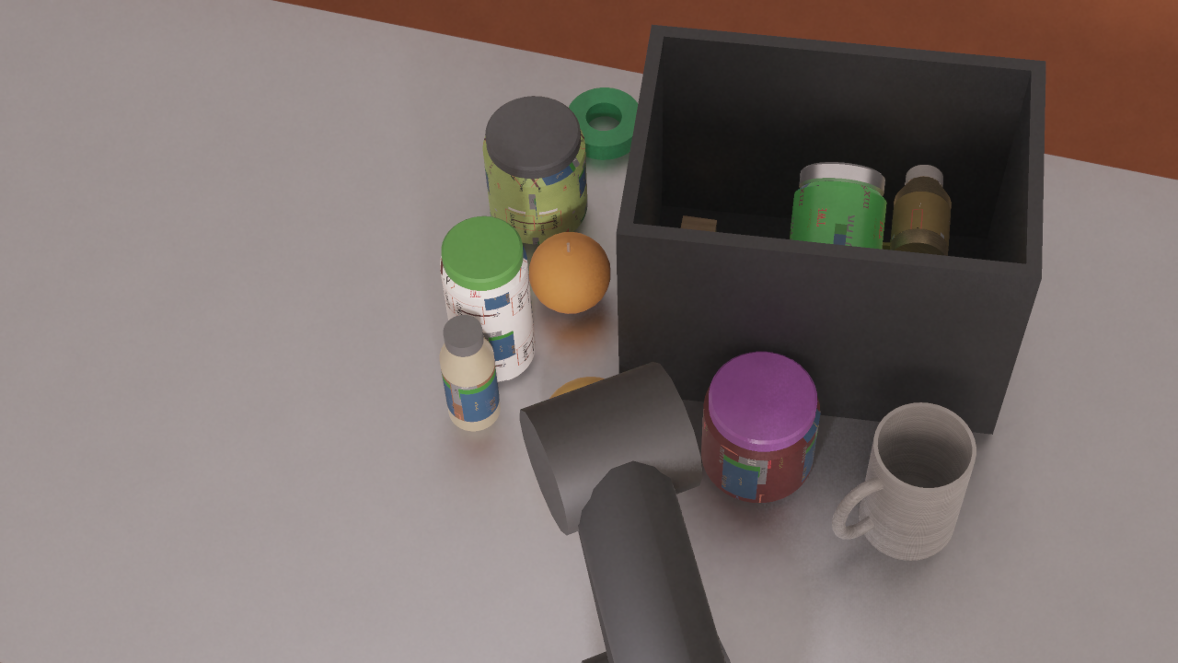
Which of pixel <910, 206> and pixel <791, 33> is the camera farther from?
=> pixel <791, 33>
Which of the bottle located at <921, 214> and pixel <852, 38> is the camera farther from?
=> pixel <852, 38>
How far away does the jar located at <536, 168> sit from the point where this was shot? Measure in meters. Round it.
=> roughly 1.5 m
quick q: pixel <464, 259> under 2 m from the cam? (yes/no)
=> yes
